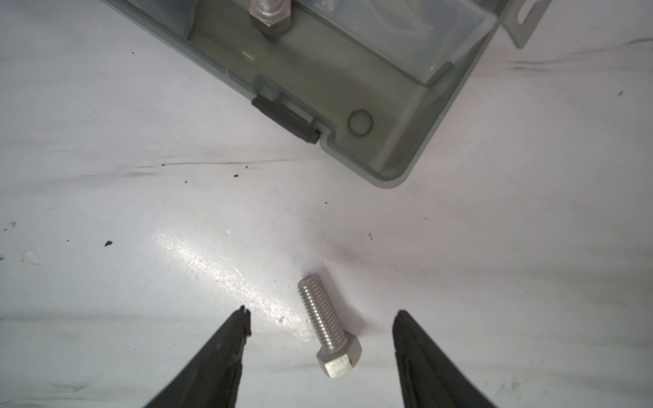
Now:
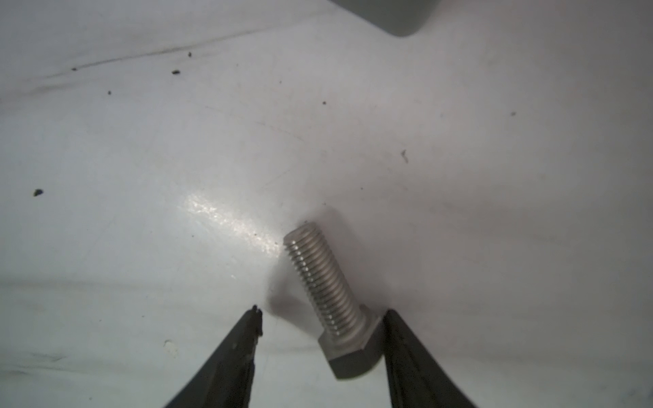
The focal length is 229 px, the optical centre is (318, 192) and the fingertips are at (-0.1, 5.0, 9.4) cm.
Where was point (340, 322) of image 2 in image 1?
[332, 339]
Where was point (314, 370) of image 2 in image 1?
[307, 384]
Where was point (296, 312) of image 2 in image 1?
[298, 338]
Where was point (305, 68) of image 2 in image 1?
[316, 183]
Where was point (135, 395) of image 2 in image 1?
out of view
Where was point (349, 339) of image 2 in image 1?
[337, 351]
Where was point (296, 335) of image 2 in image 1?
[297, 355]
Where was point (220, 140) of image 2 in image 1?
[259, 218]
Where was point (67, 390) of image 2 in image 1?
out of view
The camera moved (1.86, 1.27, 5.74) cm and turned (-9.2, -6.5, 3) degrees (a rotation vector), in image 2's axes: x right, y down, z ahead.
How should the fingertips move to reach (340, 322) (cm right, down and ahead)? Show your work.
In image 1: (332, 339)
Lens distortion: small, but non-square pixels can throw off triangulation
Depth by eye ≈ 8.0 cm
Right of the camera ≈ 0.8 cm
Down from the camera ≈ 4.3 cm
From the fingertips = (right, down, depth) - fingertips = (0.8, 4.3, 8.0) - (-0.1, 5.0, 9.4) = (0.9, -0.7, -1.4) cm
Would the fingertips close on that exact spot? maybe
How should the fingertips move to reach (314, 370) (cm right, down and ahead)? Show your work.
In image 1: (307, 384)
Lens distortion: small
Without the rotation = (307, 384) rotated by (9.2, 6.5, -3) degrees = (341, 328)
Shift in y = 328 - 370 = -42 px
Pixels from centre = 328 - 192 = 136 px
Depth = (focal length · move down - pixels from centre · move ahead) / shift = (229 · 1.27 - 136 · 5.74) / (-42) = (290.83 - 780.64) / (-42) = -489.81 / (-42) = 11.7 cm
Right of the camera ≈ -0.2 cm
Down from the camera ≈ 8.6 cm
From the fingertips = (right, down, depth) - fingertips = (-0.2, 8.6, 11.7) - (-0.1, 5.0, 9.4) = (-0.1, 3.6, 2.3) cm
Would the fingertips close on that exact spot? no
